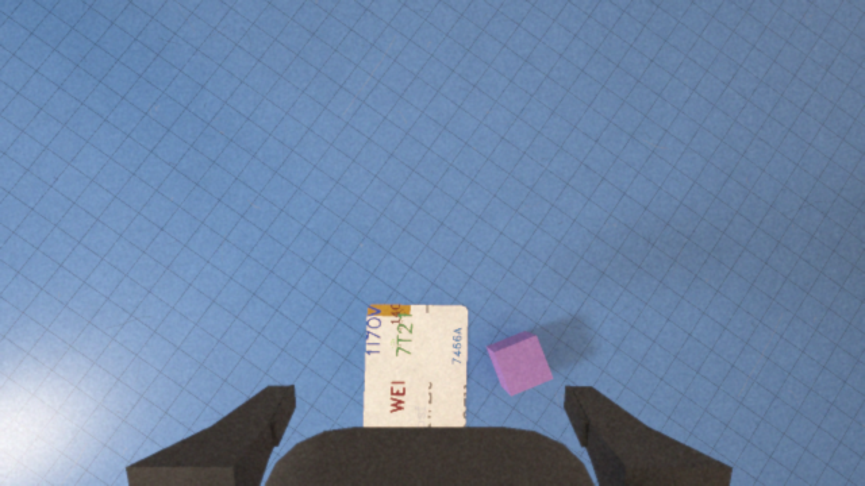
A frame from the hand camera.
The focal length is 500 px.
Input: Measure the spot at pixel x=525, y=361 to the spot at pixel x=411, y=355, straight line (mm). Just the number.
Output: 60
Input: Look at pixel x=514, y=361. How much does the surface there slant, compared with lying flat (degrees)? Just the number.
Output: 0
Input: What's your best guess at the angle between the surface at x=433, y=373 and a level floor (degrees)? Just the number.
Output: 0
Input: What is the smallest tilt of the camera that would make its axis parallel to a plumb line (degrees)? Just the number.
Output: 6
